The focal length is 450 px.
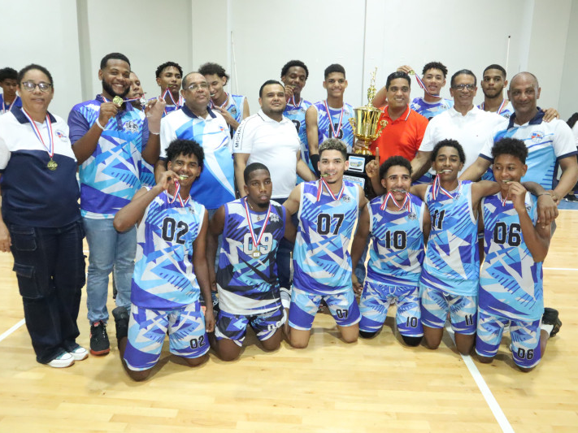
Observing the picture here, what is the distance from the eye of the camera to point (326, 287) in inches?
134

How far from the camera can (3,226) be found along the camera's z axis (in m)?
2.72

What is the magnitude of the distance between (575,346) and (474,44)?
7973 mm

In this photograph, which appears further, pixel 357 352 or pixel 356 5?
pixel 356 5

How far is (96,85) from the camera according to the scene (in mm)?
9958

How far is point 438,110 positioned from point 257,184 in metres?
2.50

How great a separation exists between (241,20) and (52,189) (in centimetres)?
818

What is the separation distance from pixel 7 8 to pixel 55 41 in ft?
4.37

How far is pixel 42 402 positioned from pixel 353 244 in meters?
2.41

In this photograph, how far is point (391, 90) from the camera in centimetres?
391

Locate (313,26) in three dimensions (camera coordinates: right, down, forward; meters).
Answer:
(0.53, -4.14, 9.74)

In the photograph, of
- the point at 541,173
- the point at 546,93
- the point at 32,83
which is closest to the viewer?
the point at 32,83

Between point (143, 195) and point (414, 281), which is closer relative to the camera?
point (143, 195)

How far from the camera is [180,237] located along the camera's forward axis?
9.81 feet

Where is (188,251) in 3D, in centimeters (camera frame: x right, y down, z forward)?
(-68, 24, 305)

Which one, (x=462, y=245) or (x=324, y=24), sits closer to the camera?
(x=462, y=245)

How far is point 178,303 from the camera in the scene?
2959 millimetres

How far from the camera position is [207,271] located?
10.5 feet

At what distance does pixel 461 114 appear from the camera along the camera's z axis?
12.4 feet

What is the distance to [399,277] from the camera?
3.50 m

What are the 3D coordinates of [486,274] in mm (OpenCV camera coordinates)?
(1392, 407, 3135)

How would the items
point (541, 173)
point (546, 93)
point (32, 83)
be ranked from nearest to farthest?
1. point (32, 83)
2. point (541, 173)
3. point (546, 93)

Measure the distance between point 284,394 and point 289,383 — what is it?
14 cm
